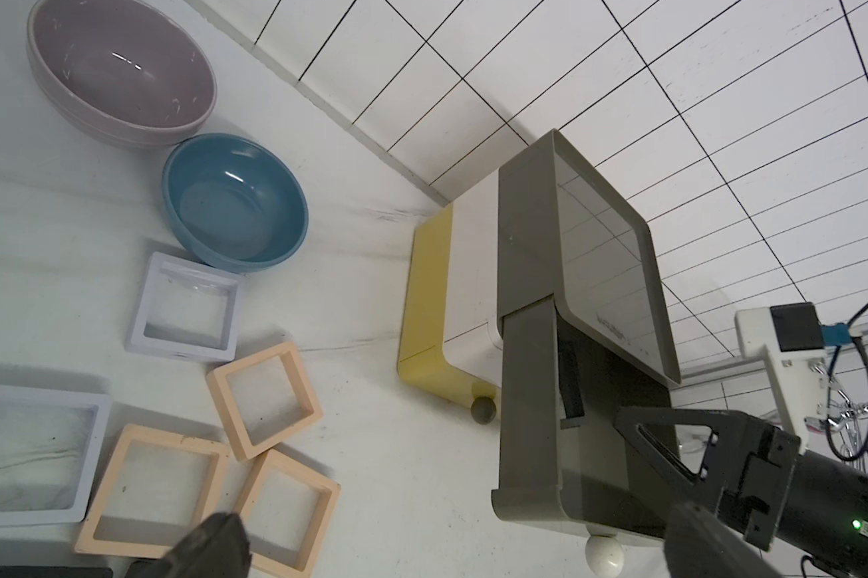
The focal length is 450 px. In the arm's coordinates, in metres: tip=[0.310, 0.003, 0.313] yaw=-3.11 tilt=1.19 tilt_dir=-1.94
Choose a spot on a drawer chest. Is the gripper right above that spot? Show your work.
Drawer chest: pixel (473, 280)
Where the gripper would land: (110, 555)
Error right in the image ≈ 0.210 m
Error up in the image ≈ 0.220 m
Image right, in the arm's axes = (cos(yaw), sin(yaw)) = (cos(-3.11), sin(-3.11)) = (-1.000, -0.032)
Image up, in the arm's axes = (-sin(yaw), cos(yaw)) = (0.032, -1.000)
Move = error right × image right + error up × image up = 0.210 × (-1.000, -0.032) + 0.220 × (0.032, -1.000) = (-0.203, -0.227) m
Goal = tip + move = (0.310, 0.003) + (-0.203, -0.227) = (0.107, -0.224) m
Length of the move = √((-0.203)² + (-0.227)²) = 0.305 m
Lined up (within 0.02 m)? 0.305 ≥ 0.02, so no
